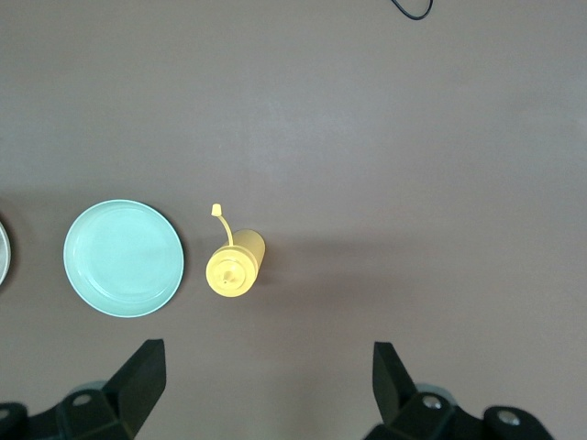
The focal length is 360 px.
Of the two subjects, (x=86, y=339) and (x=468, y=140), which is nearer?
(x=468, y=140)

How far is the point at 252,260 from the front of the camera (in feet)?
1.462

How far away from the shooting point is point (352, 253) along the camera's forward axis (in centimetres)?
59.9

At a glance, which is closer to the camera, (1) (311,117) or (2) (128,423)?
(2) (128,423)

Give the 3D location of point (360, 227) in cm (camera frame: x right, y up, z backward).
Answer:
(10.9, -1.0, -59.4)

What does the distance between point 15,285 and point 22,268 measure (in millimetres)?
35

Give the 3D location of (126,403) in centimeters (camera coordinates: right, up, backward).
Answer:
(-5.6, -6.0, -11.6)

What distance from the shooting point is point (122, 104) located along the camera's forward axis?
1.880ft

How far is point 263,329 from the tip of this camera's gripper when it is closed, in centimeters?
47.4

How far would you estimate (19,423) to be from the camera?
0.099 meters

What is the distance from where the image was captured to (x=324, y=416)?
0.637 metres

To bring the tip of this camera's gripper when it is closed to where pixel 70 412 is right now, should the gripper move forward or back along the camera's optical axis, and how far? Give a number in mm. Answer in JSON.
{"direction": "back", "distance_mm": 64}

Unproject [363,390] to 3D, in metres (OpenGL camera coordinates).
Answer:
(0.121, -0.303, -0.630)

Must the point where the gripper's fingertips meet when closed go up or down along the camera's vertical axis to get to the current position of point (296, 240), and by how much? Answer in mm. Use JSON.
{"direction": "up", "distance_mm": 28}

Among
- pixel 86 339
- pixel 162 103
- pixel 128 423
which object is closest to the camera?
pixel 128 423

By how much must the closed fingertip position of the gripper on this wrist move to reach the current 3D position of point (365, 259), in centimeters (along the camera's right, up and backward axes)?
(12.8, -0.5, -43.7)

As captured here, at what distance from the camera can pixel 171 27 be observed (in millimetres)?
559

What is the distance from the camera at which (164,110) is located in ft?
1.883

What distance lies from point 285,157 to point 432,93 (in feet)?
0.847

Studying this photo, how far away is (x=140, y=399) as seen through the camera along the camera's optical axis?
127 mm

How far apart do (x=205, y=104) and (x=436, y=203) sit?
411 mm

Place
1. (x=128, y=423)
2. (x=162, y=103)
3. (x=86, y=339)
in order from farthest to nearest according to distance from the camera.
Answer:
(x=86, y=339) > (x=162, y=103) > (x=128, y=423)

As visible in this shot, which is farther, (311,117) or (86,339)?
(86,339)

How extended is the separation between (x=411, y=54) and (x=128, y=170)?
0.497m

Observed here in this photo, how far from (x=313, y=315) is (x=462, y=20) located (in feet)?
1.766

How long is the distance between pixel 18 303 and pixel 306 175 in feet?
1.804

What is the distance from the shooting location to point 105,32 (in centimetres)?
56.0
